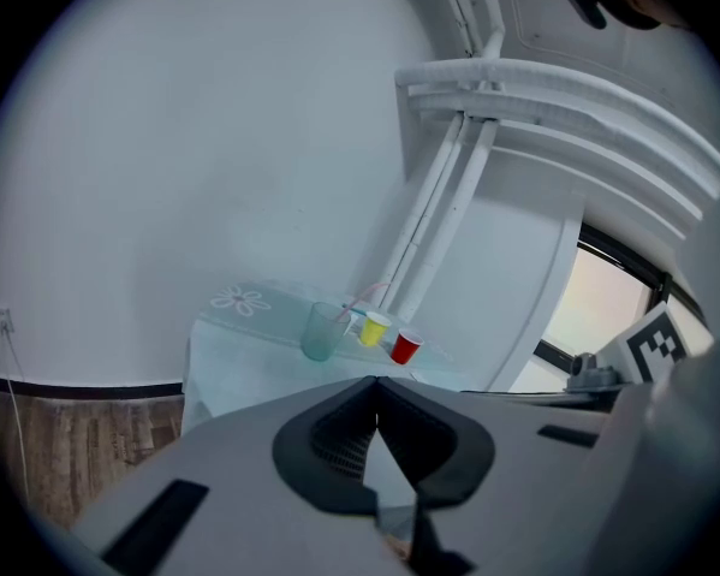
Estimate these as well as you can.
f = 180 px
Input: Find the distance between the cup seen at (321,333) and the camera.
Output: Estimated at 12.2 inches.
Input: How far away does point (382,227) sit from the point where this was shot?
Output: Its depth is about 46.7 inches.
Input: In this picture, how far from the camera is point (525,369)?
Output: It's about 33.3 inches away.
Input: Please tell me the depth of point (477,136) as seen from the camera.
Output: It's roughly 29.8 inches from the lens.
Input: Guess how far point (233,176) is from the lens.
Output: 20.3 inches or so.
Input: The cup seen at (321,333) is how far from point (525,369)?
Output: Estimated: 52.4 inches.
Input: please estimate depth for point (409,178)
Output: 45.2 inches or so.
